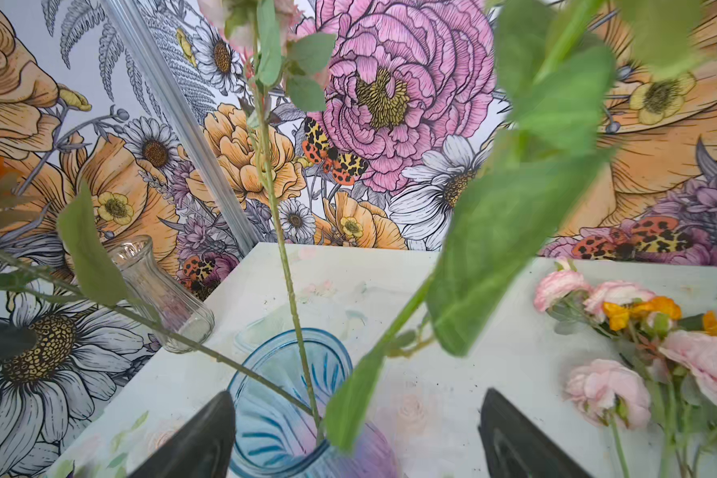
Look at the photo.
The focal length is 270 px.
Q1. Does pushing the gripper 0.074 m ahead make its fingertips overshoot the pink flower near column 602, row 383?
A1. no

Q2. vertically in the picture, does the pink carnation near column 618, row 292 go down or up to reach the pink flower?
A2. down

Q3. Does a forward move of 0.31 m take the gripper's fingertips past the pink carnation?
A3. yes

